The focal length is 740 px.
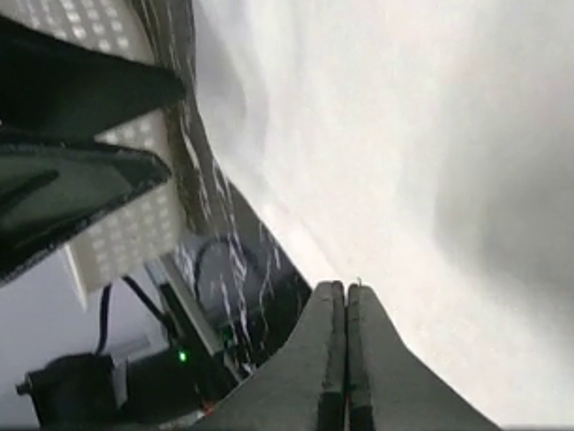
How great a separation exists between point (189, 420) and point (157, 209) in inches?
8.83

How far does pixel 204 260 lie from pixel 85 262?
8.3 centimetres

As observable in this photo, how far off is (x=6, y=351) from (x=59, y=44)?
748 millimetres

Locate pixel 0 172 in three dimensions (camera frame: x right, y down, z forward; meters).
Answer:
(-0.097, -0.015, 0.259)

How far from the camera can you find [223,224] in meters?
0.462

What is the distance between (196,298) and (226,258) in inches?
6.01

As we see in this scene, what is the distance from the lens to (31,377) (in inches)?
24.02

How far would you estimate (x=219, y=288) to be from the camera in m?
0.524

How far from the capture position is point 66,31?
45.7 centimetres

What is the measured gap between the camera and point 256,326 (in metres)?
0.458

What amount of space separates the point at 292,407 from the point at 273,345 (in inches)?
14.09

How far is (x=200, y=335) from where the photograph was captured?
65.8cm

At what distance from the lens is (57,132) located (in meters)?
0.314

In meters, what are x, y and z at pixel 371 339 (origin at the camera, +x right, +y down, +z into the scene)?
(0.013, 0.018, 0.108)

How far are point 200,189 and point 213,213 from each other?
0.069 ft

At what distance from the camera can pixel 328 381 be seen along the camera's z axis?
0.093 meters

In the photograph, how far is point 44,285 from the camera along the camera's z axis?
3.049 feet

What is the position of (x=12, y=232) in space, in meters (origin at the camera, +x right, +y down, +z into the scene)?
(-0.100, 0.006, 0.278)
